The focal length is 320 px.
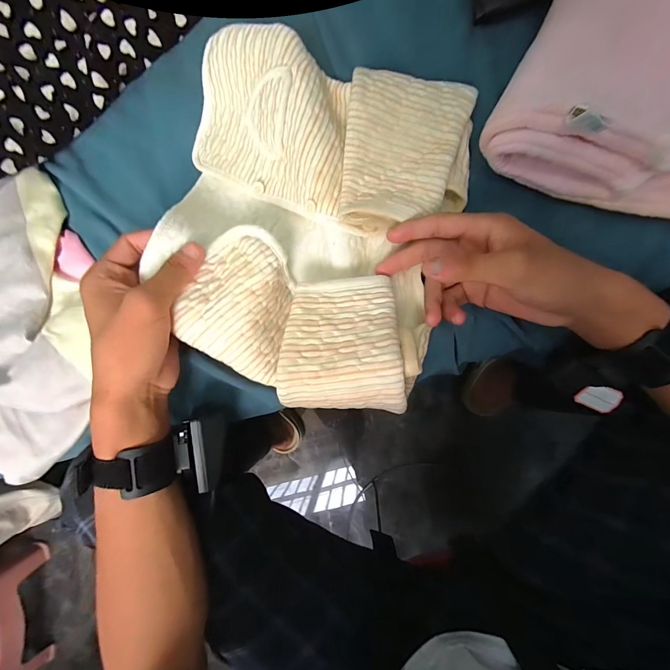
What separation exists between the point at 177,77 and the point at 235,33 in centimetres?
10.7

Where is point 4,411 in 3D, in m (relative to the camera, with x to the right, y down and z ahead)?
(-0.319, 0.074, 0.310)

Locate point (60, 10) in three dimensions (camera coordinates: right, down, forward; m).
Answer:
(-0.262, -0.310, 0.307)

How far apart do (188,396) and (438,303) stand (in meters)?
0.247

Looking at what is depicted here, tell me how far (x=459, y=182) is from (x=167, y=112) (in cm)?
31.1

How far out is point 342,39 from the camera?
0.308 meters

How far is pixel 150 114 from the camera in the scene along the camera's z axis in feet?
1.121

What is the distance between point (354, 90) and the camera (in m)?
0.264

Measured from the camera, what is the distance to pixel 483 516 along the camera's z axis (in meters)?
0.722

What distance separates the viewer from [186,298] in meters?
0.245

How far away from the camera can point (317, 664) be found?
32.1 centimetres

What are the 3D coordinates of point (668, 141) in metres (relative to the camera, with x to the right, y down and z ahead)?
(0.227, -0.131, 0.218)

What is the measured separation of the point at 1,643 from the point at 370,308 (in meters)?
1.222

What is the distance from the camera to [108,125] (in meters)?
0.340

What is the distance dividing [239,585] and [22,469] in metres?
0.243

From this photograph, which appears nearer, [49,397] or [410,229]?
[410,229]

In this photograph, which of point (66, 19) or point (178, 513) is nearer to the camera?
point (178, 513)

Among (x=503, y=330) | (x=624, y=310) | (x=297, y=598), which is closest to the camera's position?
(x=624, y=310)

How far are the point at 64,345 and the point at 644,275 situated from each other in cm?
51.8

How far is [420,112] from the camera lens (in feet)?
0.887

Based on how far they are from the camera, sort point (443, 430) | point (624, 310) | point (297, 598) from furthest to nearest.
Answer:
point (443, 430) → point (297, 598) → point (624, 310)

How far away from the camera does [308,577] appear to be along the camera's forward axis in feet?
1.123
